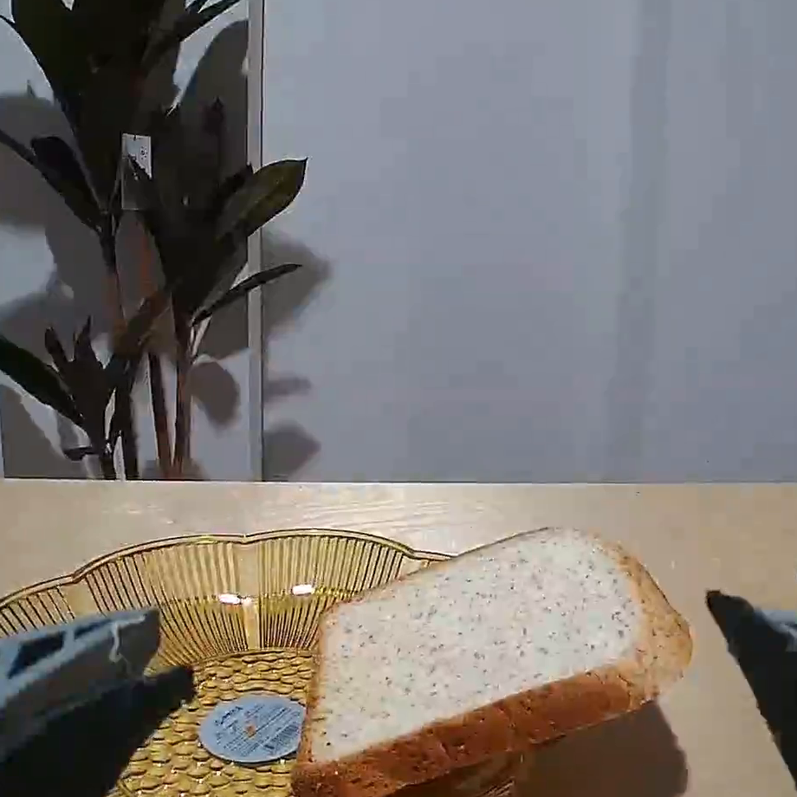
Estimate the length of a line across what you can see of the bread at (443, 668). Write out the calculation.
Real span ≈ 12.9 cm
Opposite edges: (305, 718), (661, 592)
Span in pixels = √((661 − 305)² + (718 − 592)²) = 378 px
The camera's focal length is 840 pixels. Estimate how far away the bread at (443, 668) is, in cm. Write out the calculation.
Distance from the camera = focal length × real span / span in pixels = 840 × 12.9 / 378 = 28.7 cm
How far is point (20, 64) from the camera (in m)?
1.484
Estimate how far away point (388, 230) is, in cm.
179.1
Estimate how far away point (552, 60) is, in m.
1.753
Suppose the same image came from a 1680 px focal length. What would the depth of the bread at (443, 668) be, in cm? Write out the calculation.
Distance from the camera = focal length × real span / span in pixels = 1680 × 12.9 / 378 = 57.3 cm
